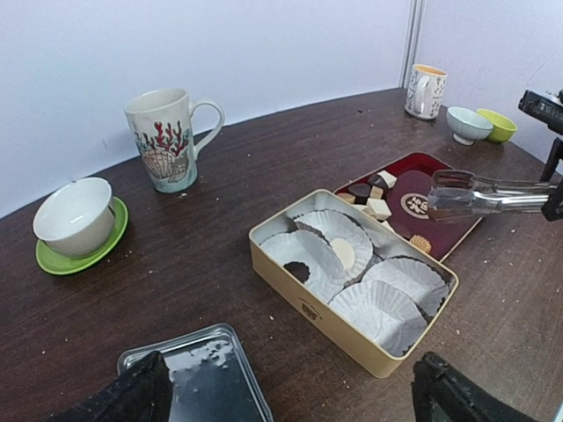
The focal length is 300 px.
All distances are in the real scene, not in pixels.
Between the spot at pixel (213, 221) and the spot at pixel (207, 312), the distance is 13cm.
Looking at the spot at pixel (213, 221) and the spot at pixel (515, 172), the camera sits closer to the spot at pixel (213, 221).
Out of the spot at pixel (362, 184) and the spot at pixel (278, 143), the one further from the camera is the spot at pixel (278, 143).
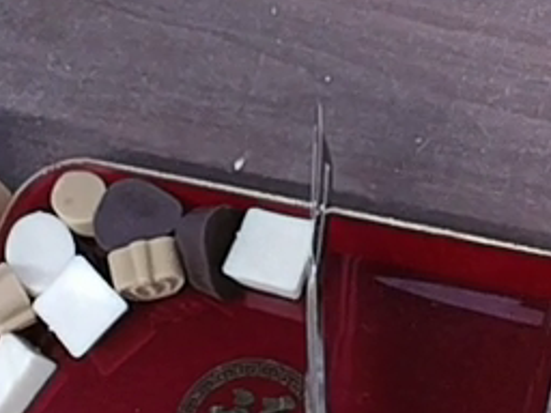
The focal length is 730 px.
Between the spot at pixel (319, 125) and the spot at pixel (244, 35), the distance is 6cm.
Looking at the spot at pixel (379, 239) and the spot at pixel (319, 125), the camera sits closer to the spot at pixel (379, 239).
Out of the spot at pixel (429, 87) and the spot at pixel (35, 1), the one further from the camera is the spot at pixel (35, 1).
